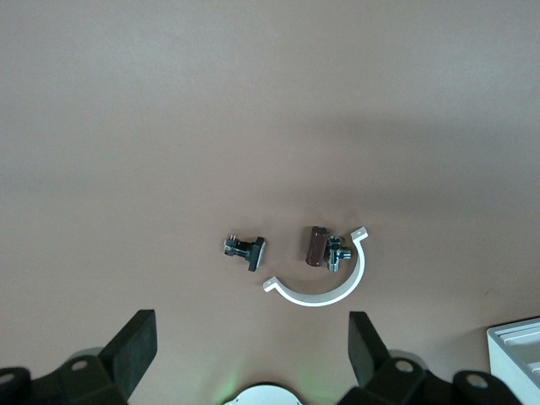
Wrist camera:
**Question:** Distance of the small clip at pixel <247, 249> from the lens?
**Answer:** 54 centimeters

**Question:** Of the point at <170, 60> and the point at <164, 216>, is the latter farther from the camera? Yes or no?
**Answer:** yes

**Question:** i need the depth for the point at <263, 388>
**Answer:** 65 centimeters

